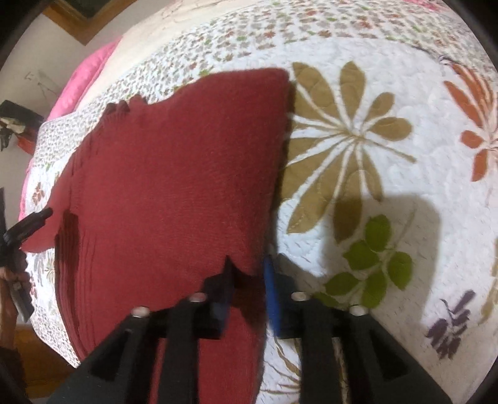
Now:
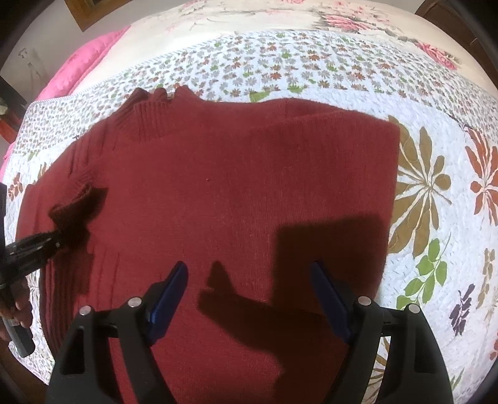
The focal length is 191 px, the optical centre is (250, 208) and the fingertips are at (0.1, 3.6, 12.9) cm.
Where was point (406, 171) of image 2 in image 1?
[312, 122]
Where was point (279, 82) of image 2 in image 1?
[194, 70]
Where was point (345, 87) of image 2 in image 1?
[249, 52]
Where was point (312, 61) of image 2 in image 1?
[226, 39]
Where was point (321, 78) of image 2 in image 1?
[227, 52]
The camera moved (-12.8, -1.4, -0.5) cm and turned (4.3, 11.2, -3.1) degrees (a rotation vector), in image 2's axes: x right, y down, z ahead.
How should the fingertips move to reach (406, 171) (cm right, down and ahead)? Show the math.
In image 1: (312, 122)
Lens distortion: too large to triangulate
Depth ≈ 13.5 cm
Right of the camera ≈ 15.1 cm
Down from the camera ≈ -3.6 cm
From the fingertips = (right, down, depth) - fingertips = (15.1, -3.6, 13.5) - (0.1, 3.6, 12.9) = (15.0, -7.2, 0.6) cm
Between the fingers? no
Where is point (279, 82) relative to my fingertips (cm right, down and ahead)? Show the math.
In image 1: (194, 70)
Lens distortion: too large to triangulate
Depth ≈ 18.3 cm
Right of the camera ≈ 3.4 cm
Down from the camera ≈ -14.7 cm
From the fingertips = (right, down, depth) - fingertips = (3.4, -14.7, 18.3) - (0.1, 3.6, 12.9) = (3.3, -18.3, 5.4) cm
Between the fingers? no
